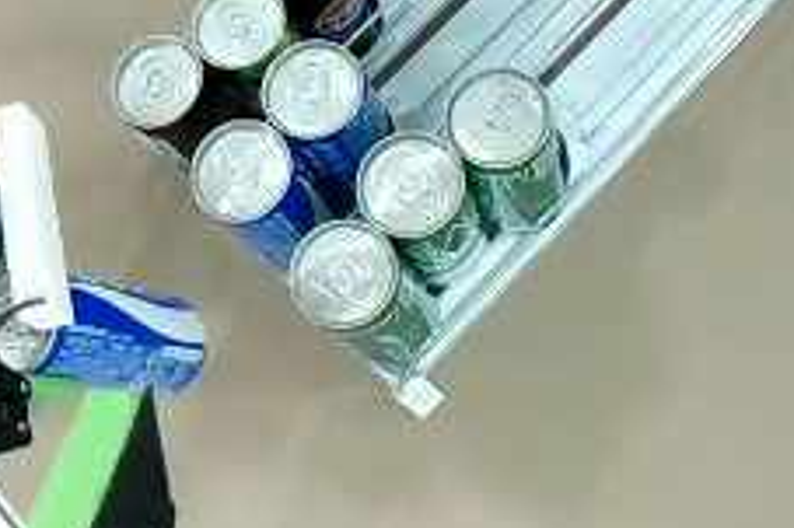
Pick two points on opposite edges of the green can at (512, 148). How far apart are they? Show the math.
Physical span ~ 4.4 cm
Opposite edges: (468, 165), (556, 132)
Span in the image = sqrt((556 - 468)**2 + (165 - 132)**2) = 94 px
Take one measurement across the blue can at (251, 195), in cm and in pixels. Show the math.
Physical span ~ 4.6 cm
Opposite edges: (228, 224), (288, 151)
Span in the image = sqrt((288 - 228)**2 + (224 - 151)**2) = 94 px
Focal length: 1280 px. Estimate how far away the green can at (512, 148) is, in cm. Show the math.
Depth = focal length * physical span / span in the image = 1280 * 4.4 / 94 = 59.9 cm
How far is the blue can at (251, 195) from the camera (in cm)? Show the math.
Depth = focal length * physical span / span in the image = 1280 * 4.6 / 94 = 62.6 cm
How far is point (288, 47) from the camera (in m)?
0.663
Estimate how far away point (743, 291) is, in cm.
69.6
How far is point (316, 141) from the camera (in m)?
0.614
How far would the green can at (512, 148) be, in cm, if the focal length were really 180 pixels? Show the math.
Depth = focal length * physical span / span in the image = 180 * 4.4 / 94 = 8.4 cm
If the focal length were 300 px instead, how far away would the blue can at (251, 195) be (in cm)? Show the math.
Depth = focal length * physical span / span in the image = 300 * 4.6 / 94 = 14.7 cm
